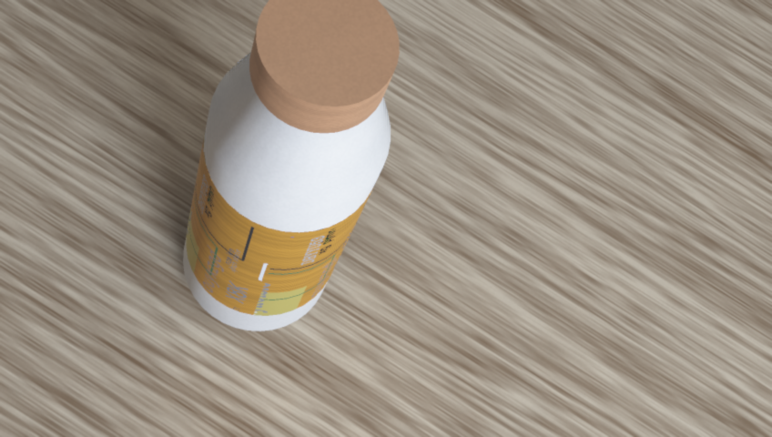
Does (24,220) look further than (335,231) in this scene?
Yes

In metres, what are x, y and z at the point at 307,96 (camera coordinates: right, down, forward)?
(-0.016, -0.025, 0.281)

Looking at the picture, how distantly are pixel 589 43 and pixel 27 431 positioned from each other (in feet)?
0.714

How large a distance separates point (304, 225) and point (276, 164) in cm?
2.4

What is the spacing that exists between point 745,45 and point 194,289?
0.208 metres

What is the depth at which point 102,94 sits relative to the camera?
420mm

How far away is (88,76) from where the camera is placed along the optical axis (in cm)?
42.1

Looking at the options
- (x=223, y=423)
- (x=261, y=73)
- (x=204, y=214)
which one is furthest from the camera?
(x=223, y=423)

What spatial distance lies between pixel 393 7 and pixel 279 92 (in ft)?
0.574

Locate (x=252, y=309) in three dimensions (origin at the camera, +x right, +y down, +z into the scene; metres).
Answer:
(-0.037, 0.025, 0.384)

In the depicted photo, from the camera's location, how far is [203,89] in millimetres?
427

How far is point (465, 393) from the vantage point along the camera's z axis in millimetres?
407

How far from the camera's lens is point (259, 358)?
39.9 cm

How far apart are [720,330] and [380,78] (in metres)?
0.190

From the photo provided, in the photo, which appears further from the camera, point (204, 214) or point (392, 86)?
point (392, 86)

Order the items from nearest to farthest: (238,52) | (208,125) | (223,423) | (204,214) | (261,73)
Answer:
1. (261,73)
2. (208,125)
3. (204,214)
4. (223,423)
5. (238,52)

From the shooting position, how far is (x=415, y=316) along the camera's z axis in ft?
1.355

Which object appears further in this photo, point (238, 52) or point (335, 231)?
point (238, 52)

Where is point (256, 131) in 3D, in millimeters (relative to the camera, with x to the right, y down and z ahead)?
(-28, -19, 302)

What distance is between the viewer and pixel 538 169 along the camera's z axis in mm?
439

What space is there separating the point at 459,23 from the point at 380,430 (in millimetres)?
139

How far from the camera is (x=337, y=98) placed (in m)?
0.282

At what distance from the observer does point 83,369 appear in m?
0.388
